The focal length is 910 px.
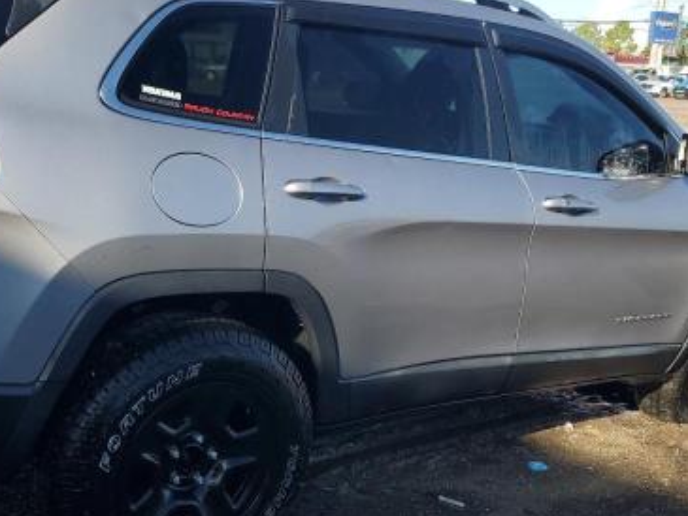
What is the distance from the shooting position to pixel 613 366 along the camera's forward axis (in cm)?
397

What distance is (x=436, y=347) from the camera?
128 inches

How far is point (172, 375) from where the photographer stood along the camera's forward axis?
2.54 m

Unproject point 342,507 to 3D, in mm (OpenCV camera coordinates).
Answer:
(-8, 940, 3399)

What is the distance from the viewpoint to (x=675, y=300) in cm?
408

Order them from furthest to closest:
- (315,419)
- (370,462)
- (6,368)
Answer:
(370,462) → (315,419) → (6,368)

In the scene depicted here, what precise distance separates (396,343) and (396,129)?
0.74 m

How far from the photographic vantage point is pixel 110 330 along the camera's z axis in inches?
102

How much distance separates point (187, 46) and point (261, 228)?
23.2 inches

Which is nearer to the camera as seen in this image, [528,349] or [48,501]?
[48,501]

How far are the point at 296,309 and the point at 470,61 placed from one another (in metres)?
1.22

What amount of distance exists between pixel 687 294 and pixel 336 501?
184 cm

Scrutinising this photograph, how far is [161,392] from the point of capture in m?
2.53

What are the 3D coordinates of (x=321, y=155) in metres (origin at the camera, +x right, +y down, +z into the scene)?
(-0.07, -0.32, 2.86)

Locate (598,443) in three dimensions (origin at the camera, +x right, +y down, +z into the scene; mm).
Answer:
(1187, 872, 4335)

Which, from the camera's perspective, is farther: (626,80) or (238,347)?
(626,80)

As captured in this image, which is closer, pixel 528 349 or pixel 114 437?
pixel 114 437

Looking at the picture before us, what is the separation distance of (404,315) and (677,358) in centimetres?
176

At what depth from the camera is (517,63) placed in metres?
3.55

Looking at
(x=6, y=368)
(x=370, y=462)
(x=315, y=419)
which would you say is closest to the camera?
(x=6, y=368)

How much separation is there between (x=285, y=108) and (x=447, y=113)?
0.73 m

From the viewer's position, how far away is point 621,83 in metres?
3.88

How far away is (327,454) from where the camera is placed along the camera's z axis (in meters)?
3.86
